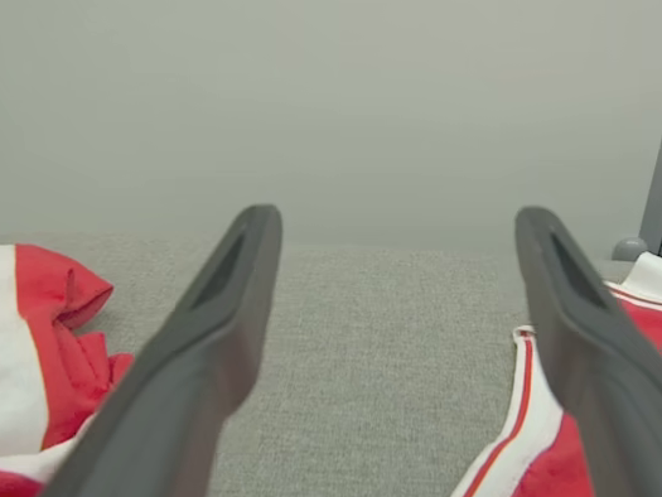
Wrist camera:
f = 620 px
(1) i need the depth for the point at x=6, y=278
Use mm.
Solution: Roughly 314 mm
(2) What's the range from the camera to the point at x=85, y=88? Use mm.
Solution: Roughly 724 mm
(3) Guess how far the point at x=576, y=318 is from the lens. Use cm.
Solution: Roughly 7.9 cm
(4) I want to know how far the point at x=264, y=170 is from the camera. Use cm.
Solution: Roughly 73.4 cm
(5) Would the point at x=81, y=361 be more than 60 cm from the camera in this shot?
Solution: No
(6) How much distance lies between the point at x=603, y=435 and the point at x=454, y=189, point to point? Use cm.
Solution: Roughly 64.6 cm
